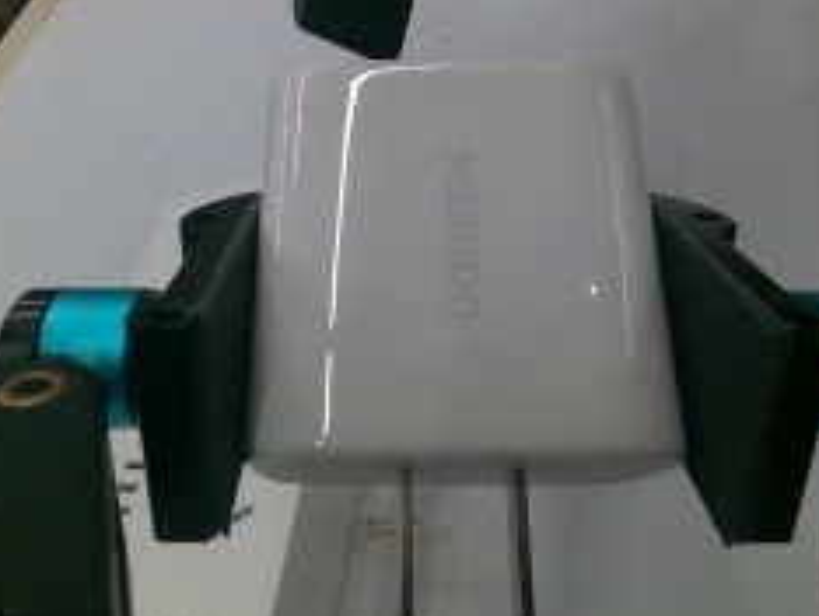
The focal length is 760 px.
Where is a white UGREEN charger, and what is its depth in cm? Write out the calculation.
Pixel: (460, 341)
Opposite edges: (260, 272), (656, 272)
Apparent size = 656 - 260 = 396 px
Physical size ≈ 4.7 cm
Distance from the camera = focal length · physical size / apparent size = 760 · 4.7 / 396 = 9.0 cm
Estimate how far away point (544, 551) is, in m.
0.181
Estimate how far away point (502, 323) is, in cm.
8.8
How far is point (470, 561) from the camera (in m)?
0.186
